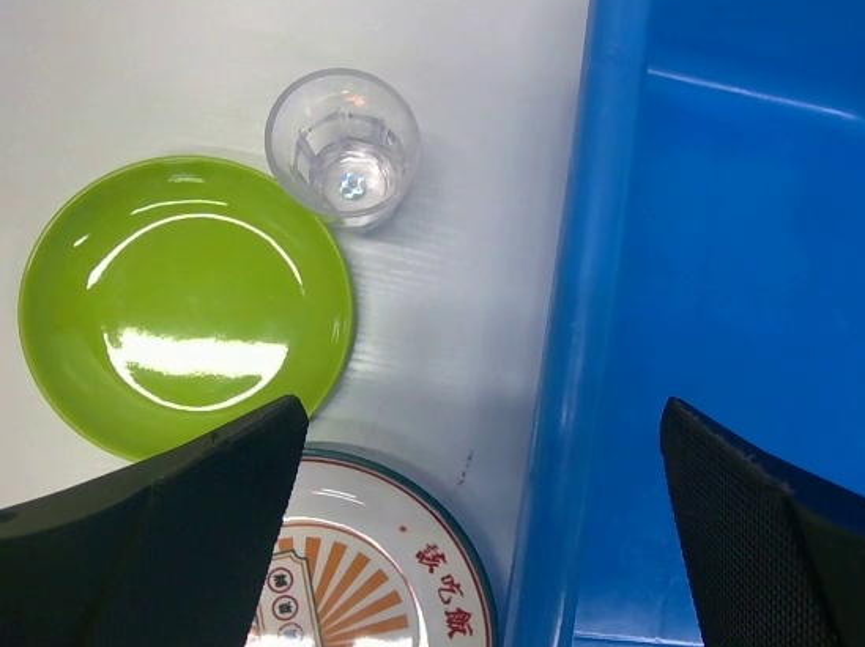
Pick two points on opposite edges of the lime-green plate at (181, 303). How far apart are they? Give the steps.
Physical size ≈ 15.1 cm
Edges: (21, 342), (342, 258)
Size in the image = √((342 − 21)² + (342 − 258)²) = 332 px
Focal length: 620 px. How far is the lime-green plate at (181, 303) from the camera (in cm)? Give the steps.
Distance = focal length × physical size ÷ size in the image = 620 × 15.1 ÷ 332 = 28.2 cm
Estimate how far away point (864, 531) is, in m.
0.071
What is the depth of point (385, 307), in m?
0.328
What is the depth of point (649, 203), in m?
0.352
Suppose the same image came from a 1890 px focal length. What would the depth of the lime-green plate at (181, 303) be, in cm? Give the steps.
Distance = focal length × physical size ÷ size in the image = 1890 × 15.1 ÷ 332 = 86.0 cm
